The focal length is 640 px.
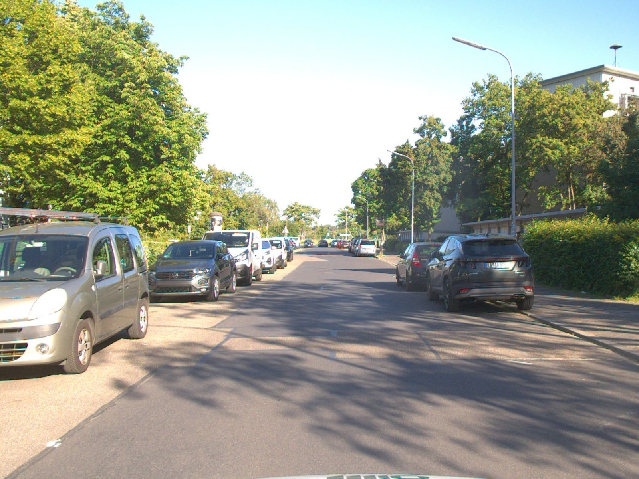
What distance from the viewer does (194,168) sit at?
28404mm

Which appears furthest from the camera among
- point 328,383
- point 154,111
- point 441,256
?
point 154,111

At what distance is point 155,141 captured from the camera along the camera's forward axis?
2687 cm

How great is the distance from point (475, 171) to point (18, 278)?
56.7m

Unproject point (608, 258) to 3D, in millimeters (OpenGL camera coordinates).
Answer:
(7489, -477, -16417)

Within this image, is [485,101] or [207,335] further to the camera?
[485,101]

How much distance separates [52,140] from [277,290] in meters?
8.23

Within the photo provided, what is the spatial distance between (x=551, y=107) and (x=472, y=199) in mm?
11789

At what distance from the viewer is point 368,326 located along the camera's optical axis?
466 inches

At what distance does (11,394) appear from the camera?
7.09 meters

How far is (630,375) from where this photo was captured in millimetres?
7591

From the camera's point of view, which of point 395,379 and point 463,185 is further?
point 463,185

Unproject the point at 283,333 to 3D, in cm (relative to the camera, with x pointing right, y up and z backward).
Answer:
(-63, -155, -1128)

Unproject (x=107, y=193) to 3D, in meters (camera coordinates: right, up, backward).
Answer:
(-9.03, 1.87, -27.87)

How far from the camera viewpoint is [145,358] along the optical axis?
902 cm

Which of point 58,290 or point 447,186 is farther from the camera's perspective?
point 447,186

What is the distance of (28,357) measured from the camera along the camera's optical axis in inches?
279

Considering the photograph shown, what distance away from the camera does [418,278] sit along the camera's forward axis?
1939 cm

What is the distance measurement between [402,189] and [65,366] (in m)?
52.7

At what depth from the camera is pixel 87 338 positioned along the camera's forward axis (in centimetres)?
791

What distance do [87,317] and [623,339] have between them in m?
7.83

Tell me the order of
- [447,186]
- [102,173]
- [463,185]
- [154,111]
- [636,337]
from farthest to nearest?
[463,185] → [447,186] → [102,173] → [154,111] → [636,337]

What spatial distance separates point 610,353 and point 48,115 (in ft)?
54.7
